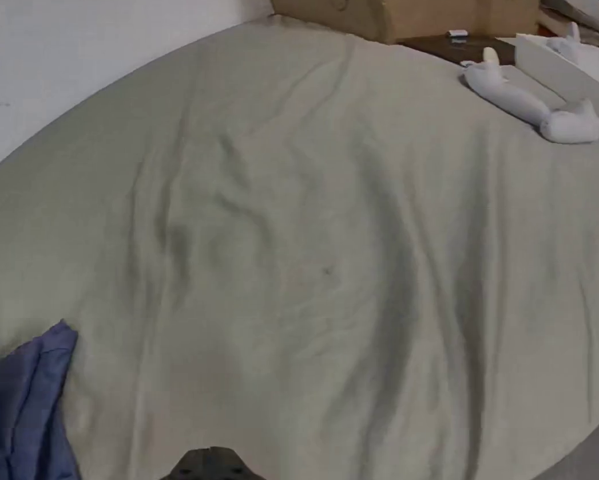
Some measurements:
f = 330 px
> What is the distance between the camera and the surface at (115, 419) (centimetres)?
About 17.6 cm.
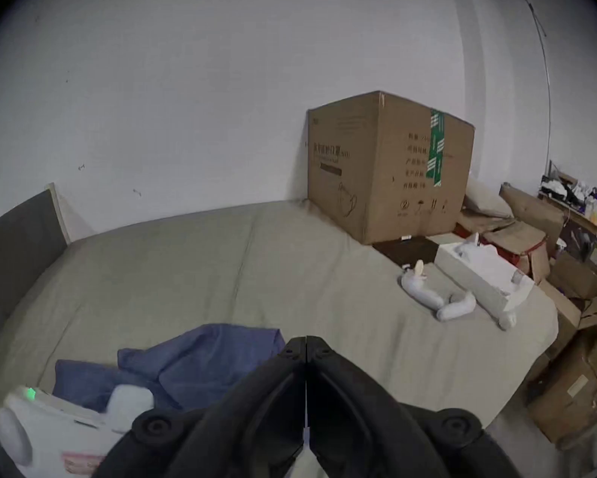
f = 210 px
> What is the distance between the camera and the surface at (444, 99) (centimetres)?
About 117.2 cm.
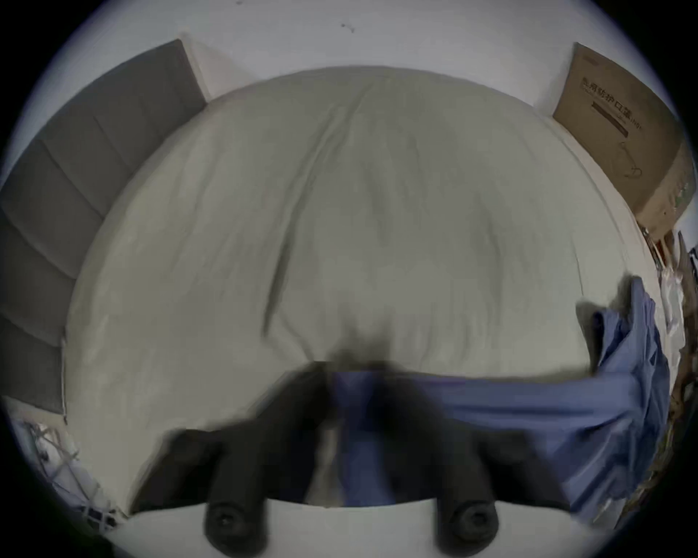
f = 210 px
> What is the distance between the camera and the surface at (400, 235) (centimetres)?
About 13.4 cm.
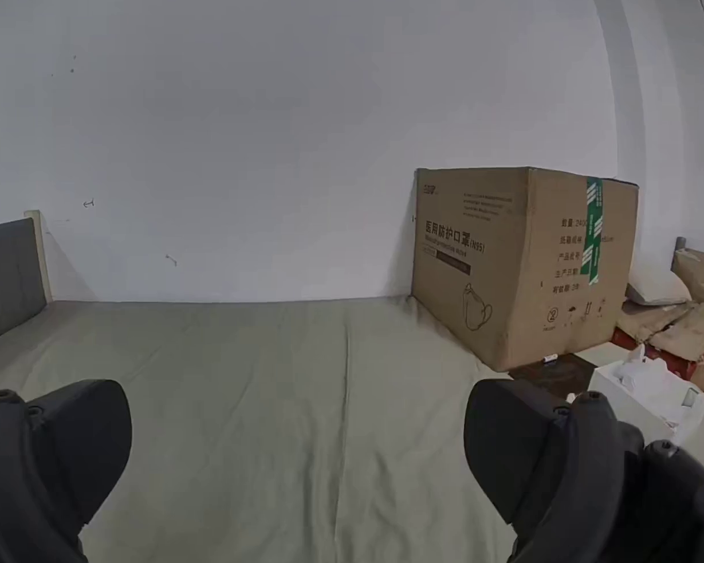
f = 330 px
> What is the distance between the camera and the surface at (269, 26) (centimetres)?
About 89.3 cm.
